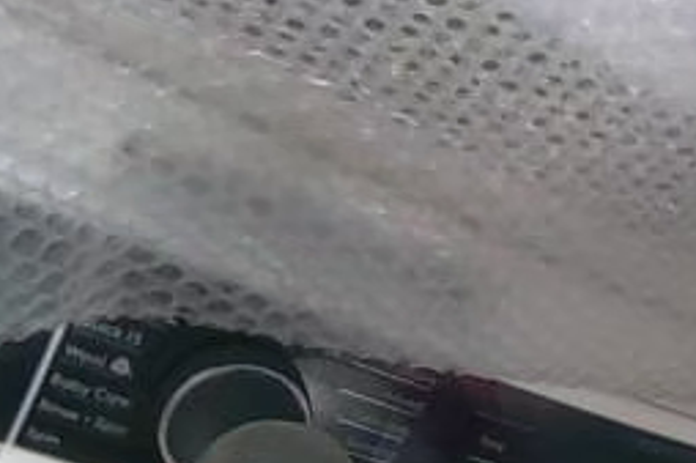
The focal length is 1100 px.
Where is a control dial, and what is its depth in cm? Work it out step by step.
Location: (231, 393)
Endpoints: (160, 432), (293, 373)
Size in the image = √((293 − 160)² + (432 − 373)²) = 145 px
Real size ≈ 4.7 cm
Distance from the camera = focal length × real size ÷ size in the image = 1100 × 4.7 ÷ 145 = 35.7 cm
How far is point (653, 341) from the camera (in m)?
0.367
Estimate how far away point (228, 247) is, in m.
0.313
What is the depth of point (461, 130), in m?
0.280
